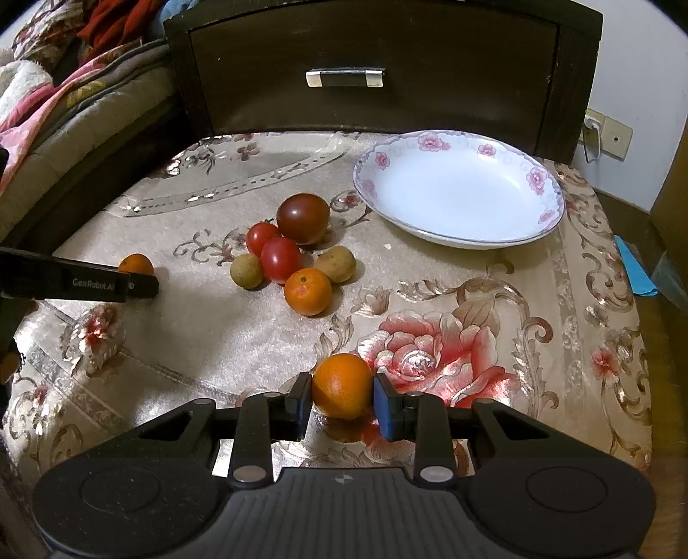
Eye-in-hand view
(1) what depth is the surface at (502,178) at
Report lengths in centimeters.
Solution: Around 26.8 centimeters.
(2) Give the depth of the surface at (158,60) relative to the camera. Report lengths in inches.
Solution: 12.5 inches.
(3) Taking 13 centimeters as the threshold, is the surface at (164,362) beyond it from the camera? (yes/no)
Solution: Yes.
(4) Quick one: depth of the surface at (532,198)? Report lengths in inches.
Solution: Depth: 9.5 inches.
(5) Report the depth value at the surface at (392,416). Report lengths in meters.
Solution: I'd estimate 0.097 meters.
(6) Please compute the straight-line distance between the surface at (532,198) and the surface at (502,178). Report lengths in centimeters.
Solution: Close to 4.2 centimeters.
